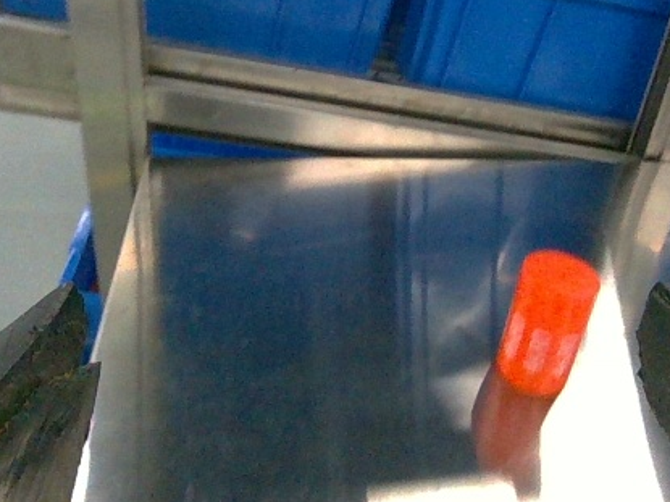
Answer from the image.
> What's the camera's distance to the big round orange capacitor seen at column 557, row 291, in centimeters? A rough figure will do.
39
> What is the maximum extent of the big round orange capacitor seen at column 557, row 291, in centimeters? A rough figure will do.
9
